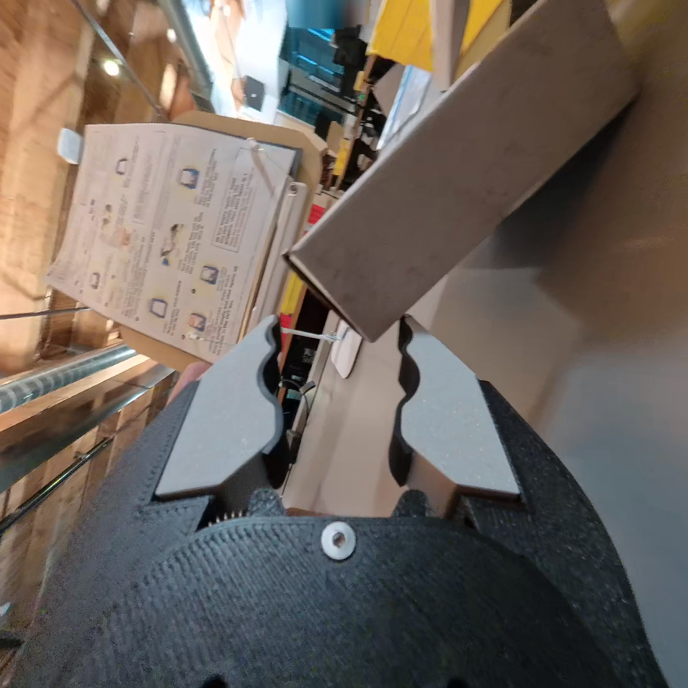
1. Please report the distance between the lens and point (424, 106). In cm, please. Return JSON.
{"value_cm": 43.6}
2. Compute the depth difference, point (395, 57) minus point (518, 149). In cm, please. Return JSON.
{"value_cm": 23.7}
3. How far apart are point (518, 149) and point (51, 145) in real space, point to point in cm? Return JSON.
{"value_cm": 396.2}
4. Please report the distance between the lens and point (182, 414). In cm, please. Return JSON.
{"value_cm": 7.9}
